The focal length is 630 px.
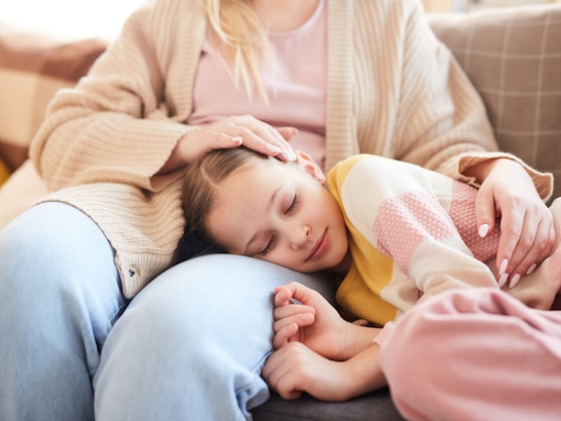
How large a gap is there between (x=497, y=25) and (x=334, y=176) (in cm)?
58

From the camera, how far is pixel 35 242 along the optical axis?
3.00ft

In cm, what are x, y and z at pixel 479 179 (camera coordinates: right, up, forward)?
(37, 6, 117)

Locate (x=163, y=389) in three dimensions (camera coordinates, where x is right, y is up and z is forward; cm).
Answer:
(-14, -22, 78)

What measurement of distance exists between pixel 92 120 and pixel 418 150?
0.69 meters

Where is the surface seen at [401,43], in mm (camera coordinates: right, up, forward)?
(256, 353, 1325)

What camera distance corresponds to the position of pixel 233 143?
1103 millimetres

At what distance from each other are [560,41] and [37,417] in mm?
1197

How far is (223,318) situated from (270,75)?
2.19 feet

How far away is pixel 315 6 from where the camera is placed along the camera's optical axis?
139 centimetres

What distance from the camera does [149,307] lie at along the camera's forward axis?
2.76 ft

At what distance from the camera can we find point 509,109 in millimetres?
1362

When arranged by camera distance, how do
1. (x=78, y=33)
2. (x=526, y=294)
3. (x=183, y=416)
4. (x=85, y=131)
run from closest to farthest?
(x=183, y=416) < (x=526, y=294) < (x=85, y=131) < (x=78, y=33)

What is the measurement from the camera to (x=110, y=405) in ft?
2.60

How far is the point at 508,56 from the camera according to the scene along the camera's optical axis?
4.48 ft

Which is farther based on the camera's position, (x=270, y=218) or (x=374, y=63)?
(x=374, y=63)

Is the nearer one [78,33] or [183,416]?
[183,416]

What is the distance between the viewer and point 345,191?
1.06 metres

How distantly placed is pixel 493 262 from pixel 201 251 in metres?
0.52

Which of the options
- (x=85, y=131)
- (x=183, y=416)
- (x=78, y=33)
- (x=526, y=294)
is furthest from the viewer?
(x=78, y=33)

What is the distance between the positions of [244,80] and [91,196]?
1.42 ft

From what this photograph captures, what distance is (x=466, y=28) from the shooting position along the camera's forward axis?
145cm
